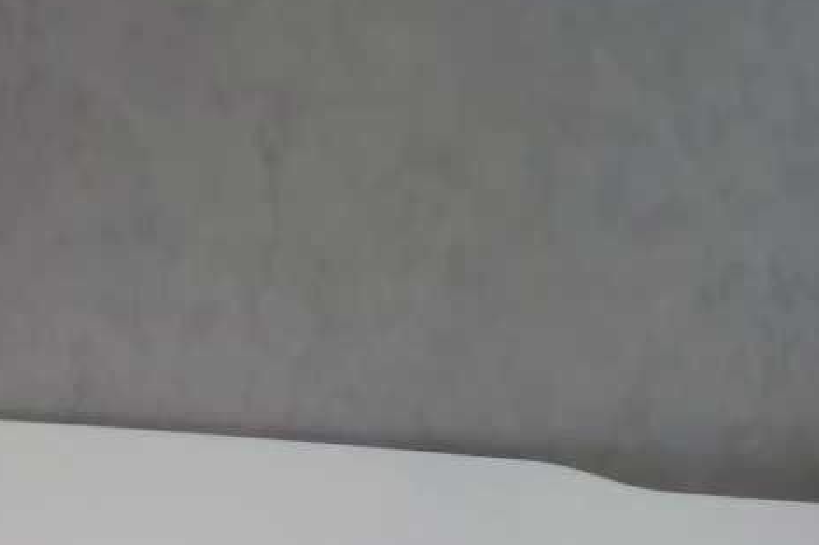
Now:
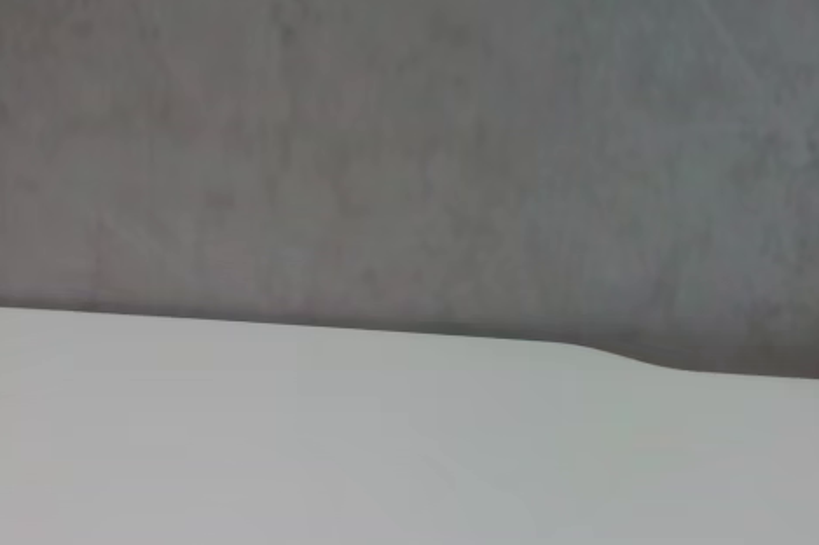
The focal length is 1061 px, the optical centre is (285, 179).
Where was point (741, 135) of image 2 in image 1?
[707, 259]
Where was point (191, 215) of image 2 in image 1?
[172, 329]
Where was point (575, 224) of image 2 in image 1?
[548, 343]
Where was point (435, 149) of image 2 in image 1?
[411, 267]
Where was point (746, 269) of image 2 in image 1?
[716, 391]
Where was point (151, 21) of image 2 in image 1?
[137, 141]
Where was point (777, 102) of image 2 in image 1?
[741, 227]
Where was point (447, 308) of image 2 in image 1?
[424, 425]
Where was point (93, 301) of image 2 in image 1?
[73, 413]
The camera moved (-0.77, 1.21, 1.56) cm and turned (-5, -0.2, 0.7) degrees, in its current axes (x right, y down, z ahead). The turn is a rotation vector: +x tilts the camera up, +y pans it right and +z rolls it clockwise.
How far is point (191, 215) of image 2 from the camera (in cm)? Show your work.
Match in image 1: (172, 329)
Lens distortion: small
With the camera's turn undone = (172, 329) rotated by (5, 0.2, -0.7) degrees = (178, 237)
Disparity in y = 237 - 215 = 22 px
Pixels from centre = 237 - 179 = 58 px
Depth = (focal length · move down - pixels from centre · move ahead) / disparity = (1061 · 1.21 - 58 · 1.56) / 22 = (1283.81 - 90.48) / 22 = 1193.33 / 22 = 54.2 cm
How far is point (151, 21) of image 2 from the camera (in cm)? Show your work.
Match in image 1: (137, 141)
Lens distortion: small
With the camera's turn undone = (137, 141) rotated by (5, 0.2, -0.7) degrees = (139, 50)
Disparity in y = 50 - 21 = 29 px
Pixels from centre = 50 - 179 = -129 px
Depth = (focal length · move down - pixels from centre · move ahead) / disparity = (1061 · 1.21 - (-129) · 1.56) / 29 = (1283.81 - (-201.24)) / 29 = 1485.05 / 29 = 51.2 cm
